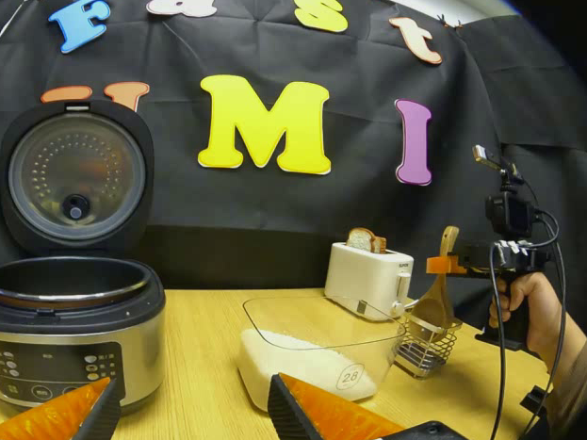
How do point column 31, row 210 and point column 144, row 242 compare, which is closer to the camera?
point column 31, row 210
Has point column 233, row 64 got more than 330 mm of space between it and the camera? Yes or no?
yes
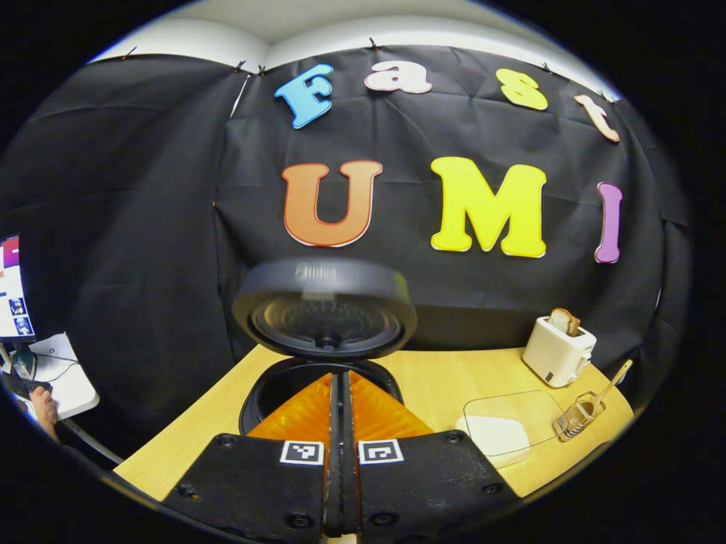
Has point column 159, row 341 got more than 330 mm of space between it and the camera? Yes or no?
yes
